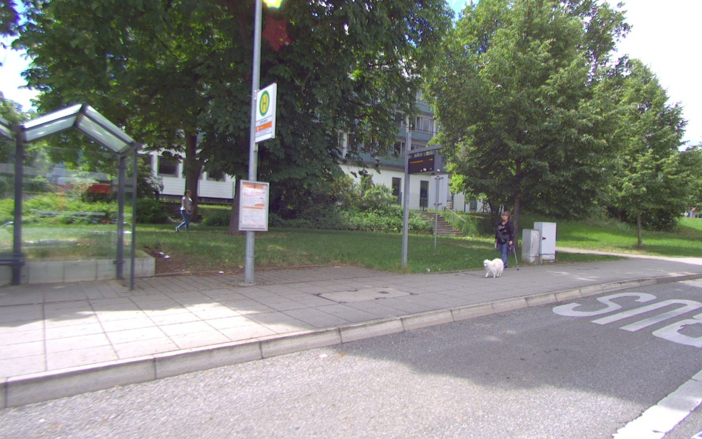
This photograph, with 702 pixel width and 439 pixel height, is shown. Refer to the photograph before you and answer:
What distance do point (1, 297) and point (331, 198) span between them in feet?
71.8

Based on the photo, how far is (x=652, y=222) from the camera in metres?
30.5

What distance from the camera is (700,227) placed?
33292mm

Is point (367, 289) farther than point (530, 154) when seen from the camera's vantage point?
No

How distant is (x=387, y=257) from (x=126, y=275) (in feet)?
20.4

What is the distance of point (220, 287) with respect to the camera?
7.34 metres

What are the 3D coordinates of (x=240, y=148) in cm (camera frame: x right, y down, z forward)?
(-348, -213, 1346)

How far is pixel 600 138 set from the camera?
1330cm

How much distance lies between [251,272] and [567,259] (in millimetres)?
10687

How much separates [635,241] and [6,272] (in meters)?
25.0

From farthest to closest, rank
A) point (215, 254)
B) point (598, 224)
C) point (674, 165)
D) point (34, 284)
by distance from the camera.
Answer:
point (598, 224)
point (674, 165)
point (215, 254)
point (34, 284)

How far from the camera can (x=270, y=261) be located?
1053cm

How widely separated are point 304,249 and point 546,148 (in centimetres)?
1041

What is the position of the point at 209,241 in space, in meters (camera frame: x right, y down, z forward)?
(-3.85, 0.58, 11.67)

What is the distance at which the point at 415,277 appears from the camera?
901 cm

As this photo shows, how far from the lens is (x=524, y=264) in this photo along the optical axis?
1252 centimetres

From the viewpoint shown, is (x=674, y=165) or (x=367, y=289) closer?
(x=367, y=289)

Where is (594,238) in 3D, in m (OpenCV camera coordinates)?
(14.19, 1.05, 24.01)

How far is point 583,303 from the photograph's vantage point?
24.9 feet

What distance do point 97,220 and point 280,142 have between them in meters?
10.8

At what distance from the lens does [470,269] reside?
11.0m

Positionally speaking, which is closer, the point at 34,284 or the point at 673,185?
the point at 34,284

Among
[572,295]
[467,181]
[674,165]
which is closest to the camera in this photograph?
[572,295]
